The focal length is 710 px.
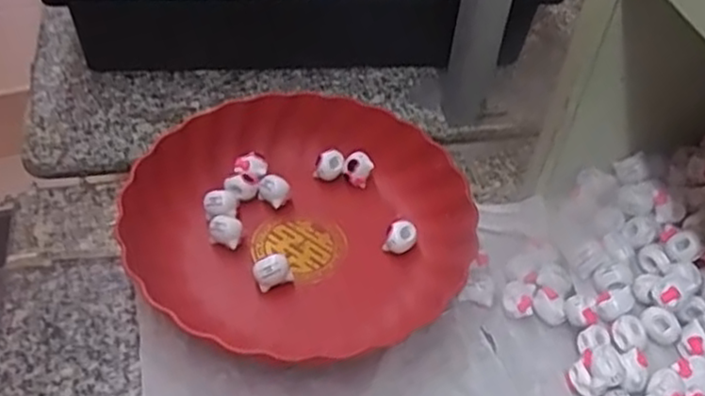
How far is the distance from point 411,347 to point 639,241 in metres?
0.18

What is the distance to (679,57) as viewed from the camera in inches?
20.55

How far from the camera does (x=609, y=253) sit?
1.636ft

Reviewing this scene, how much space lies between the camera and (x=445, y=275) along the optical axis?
0.49m

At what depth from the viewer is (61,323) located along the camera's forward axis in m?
0.48

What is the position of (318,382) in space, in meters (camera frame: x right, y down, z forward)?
(-0.023, 0.121, 0.463)

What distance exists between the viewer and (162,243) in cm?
51.8

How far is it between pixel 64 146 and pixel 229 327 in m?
0.24

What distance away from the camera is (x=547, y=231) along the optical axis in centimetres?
54.5

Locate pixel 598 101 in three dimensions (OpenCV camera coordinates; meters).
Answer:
(0.177, -0.070, 0.509)

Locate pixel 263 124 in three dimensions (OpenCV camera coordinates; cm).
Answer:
(-7.4, -6.1, 58.8)

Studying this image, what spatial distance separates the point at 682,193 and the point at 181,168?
0.38 m

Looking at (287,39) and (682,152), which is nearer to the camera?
(682,152)

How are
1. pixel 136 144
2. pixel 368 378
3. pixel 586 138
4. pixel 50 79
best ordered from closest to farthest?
1. pixel 368 378
2. pixel 586 138
3. pixel 136 144
4. pixel 50 79

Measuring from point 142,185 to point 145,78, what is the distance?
177 mm

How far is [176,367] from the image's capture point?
1.528ft

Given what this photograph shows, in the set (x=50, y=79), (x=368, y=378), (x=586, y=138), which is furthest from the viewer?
(x=50, y=79)

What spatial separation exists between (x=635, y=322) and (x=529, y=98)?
0.799 ft

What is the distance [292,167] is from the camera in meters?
0.59

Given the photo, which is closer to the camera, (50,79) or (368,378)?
(368,378)

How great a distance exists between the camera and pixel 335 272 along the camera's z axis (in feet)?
1.73

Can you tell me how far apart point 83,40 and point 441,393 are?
45.4 cm

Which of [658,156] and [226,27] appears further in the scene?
[226,27]
